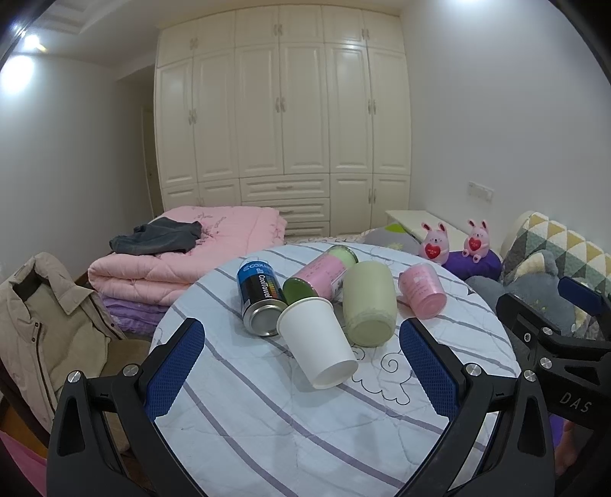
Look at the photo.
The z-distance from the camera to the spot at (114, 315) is 0.9m.
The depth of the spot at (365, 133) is 1.8m.
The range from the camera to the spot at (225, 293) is 0.4m.
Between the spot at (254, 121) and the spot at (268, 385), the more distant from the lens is the spot at (254, 121).
